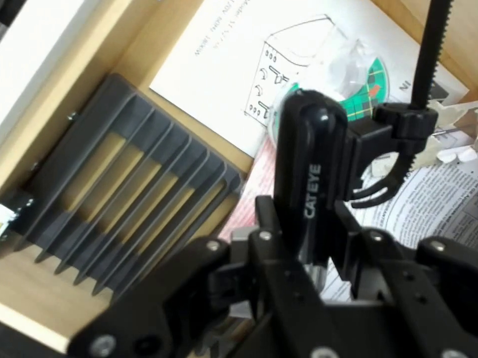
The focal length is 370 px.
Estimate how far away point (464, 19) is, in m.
0.232
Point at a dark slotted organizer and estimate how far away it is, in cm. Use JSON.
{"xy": [71, 237], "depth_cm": 29.2}
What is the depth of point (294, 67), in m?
0.274
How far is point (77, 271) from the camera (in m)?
0.299
